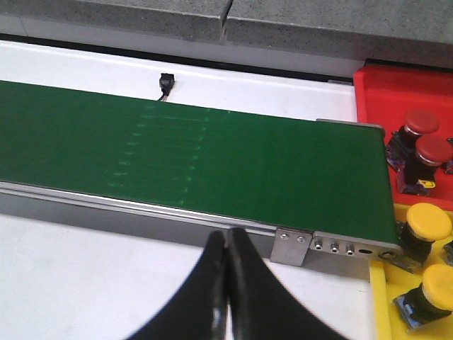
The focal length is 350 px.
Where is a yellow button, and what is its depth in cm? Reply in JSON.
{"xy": [429, 222], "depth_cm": 31.7}
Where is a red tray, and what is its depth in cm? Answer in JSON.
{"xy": [387, 91], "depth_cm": 55.0}
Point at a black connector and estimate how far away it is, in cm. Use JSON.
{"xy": [167, 78], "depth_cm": 55.4}
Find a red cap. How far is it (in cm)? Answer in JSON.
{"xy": [422, 122], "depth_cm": 40.1}
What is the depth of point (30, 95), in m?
0.438
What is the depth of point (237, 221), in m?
0.328
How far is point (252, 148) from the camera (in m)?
0.384
